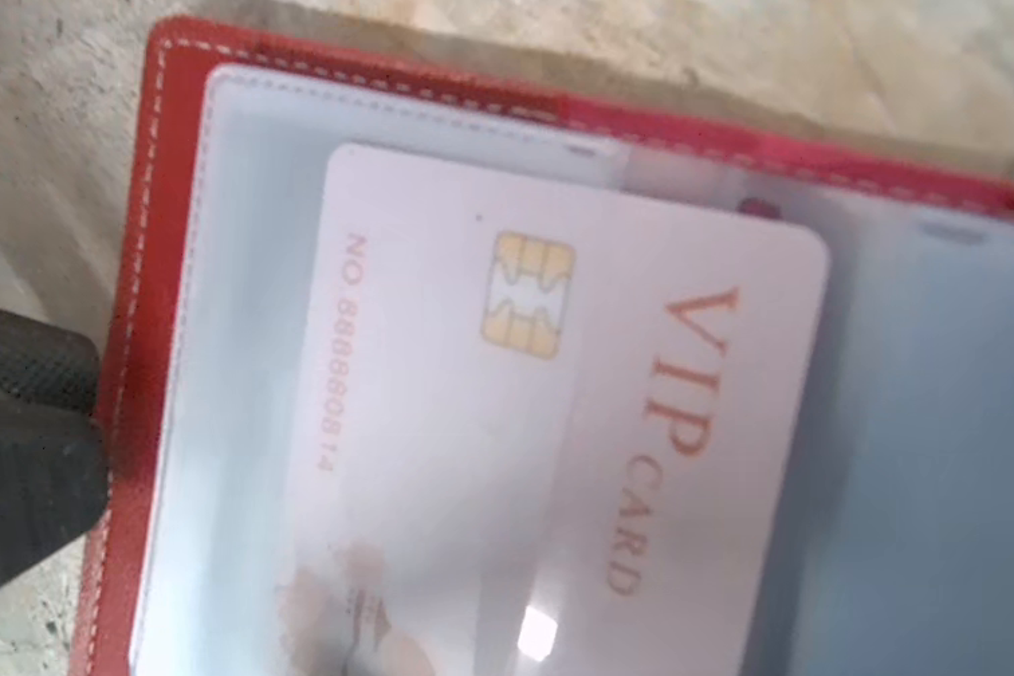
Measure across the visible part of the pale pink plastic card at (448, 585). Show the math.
Physical size ≈ 5.7 cm
Endpoints: (283, 555), (744, 640)
Apparent size = sqrt((744 - 283)^2 + (640 - 555)^2) = 469 px
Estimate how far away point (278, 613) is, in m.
0.120
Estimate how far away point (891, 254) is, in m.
0.087
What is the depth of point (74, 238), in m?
0.142
